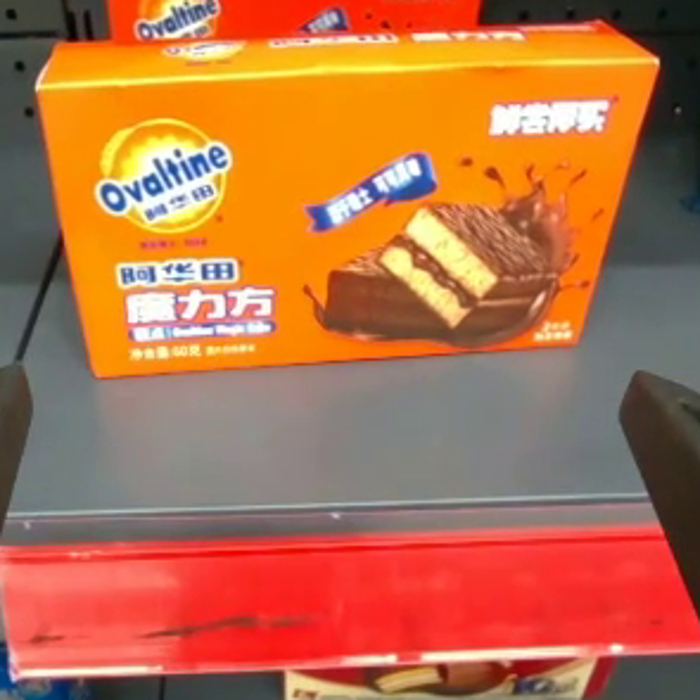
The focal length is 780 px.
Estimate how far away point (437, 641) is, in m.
0.233
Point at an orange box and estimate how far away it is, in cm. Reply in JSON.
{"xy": [340, 193], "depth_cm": 23.9}
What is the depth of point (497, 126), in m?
0.229
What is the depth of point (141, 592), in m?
0.226
